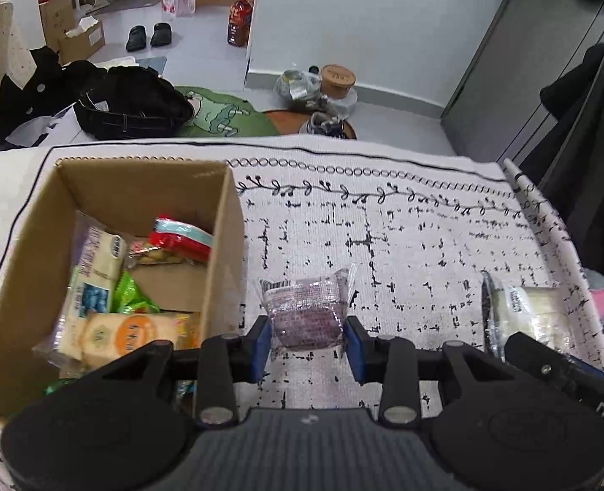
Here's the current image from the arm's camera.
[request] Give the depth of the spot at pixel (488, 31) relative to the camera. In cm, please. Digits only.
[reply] 88.5
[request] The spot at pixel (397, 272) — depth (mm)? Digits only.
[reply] 285
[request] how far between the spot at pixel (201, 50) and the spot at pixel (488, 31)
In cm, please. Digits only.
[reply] 134.0
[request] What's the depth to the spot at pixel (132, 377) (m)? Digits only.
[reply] 0.077
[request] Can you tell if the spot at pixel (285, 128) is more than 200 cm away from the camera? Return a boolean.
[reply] false
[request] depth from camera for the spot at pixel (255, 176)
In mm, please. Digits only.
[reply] 320
